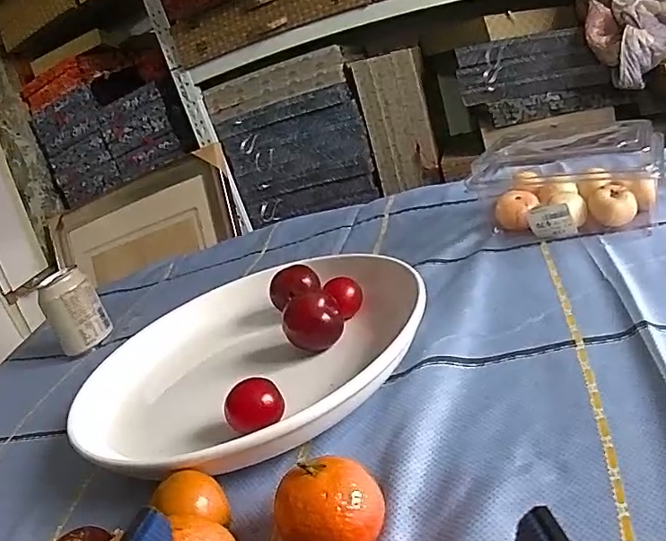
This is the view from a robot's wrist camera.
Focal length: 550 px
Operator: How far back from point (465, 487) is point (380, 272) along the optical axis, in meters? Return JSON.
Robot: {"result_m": 0.19}
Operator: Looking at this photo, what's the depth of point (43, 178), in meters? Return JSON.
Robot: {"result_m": 1.67}
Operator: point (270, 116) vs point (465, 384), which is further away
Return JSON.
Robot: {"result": "point (270, 116)"}
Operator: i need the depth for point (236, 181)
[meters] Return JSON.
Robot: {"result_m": 1.53}
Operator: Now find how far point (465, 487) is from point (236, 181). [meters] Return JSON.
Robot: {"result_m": 1.39}
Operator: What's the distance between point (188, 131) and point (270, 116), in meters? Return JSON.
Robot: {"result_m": 0.27}
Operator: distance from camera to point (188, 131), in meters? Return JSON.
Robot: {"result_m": 1.55}
